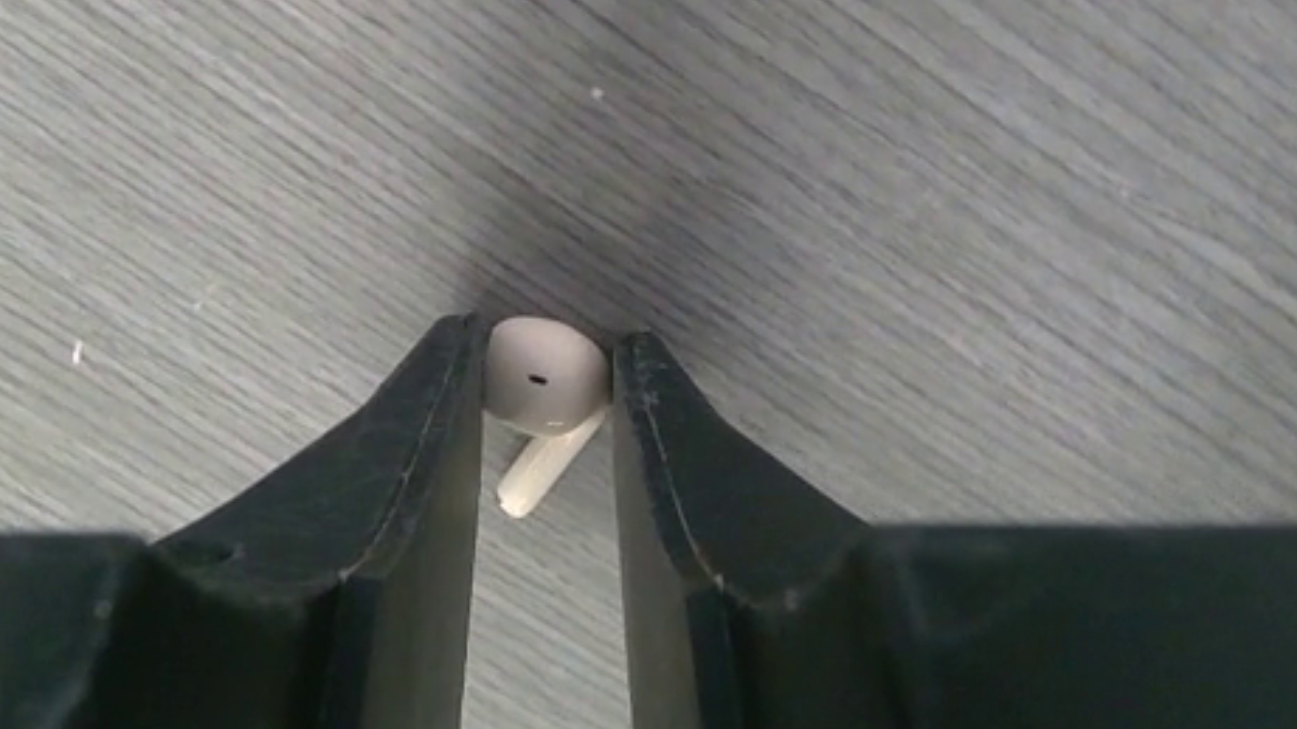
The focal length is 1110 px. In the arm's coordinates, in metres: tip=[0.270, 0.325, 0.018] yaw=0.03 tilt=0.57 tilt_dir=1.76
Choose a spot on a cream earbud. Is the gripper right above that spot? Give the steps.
Cream earbud: at (544, 367)
Going straight down, the gripper lands at: (543, 356)
Error right in the image ≈ 0.001 m
Error up in the image ≈ -0.001 m
Image right, in the arm's axes = (cos(yaw), sin(yaw)) = (cos(0.03), sin(0.03)) = (1.000, 0.030)
Image up, in the arm's axes = (-sin(yaw), cos(yaw)) = (-0.030, 1.000)
Move = error right · image right + error up · image up = 0.001 · (1.000, 0.030) + (-0.001) · (-0.030, 1.000) = (0.001, -0.001) m
New position = tip + move = (0.270, 0.325) + (0.001, -0.001) = (0.271, 0.324) m
Distance to move = √(0.001² + (-0.001)²) = 0.001 m
Lined up (within 0.02 m)? 0.001 < 0.02, so yes
